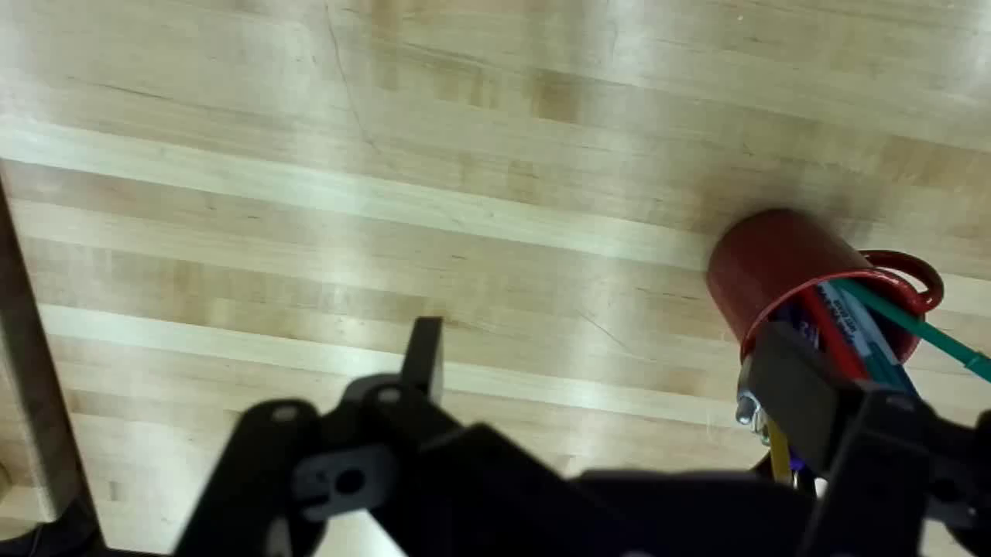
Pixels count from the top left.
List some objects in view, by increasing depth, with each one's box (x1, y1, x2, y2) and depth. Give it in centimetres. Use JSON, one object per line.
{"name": "green pen", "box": [832, 279, 991, 382], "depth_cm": 29.3}
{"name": "teal marker", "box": [839, 289, 918, 397], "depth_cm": 29.5}
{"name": "red mug", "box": [706, 210, 944, 363], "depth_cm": 31.4}

